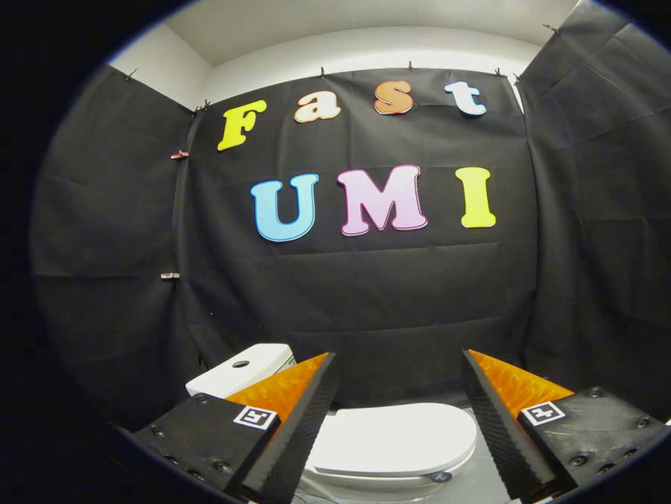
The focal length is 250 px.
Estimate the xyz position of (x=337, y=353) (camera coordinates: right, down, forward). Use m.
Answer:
(-0.014, 0.511, 1.048)

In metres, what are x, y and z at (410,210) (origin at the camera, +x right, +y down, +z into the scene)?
(0.326, -0.213, 1.066)

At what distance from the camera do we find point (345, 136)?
1.208 metres

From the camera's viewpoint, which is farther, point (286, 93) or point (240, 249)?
point (286, 93)

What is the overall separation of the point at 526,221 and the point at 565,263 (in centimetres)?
32.0

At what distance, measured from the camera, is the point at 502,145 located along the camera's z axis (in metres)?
1.034

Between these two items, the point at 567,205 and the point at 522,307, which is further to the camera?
the point at 522,307

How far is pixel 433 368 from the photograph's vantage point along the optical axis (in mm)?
971

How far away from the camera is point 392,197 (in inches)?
43.05

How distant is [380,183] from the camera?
44.21 inches

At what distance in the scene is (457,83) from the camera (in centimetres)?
116.1

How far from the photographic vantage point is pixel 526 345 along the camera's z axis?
0.938m

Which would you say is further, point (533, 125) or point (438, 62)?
point (438, 62)

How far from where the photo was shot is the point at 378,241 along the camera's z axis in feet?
3.481

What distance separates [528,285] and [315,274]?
3.269 feet

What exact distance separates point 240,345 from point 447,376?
3.338 feet

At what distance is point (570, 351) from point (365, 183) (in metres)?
1.279
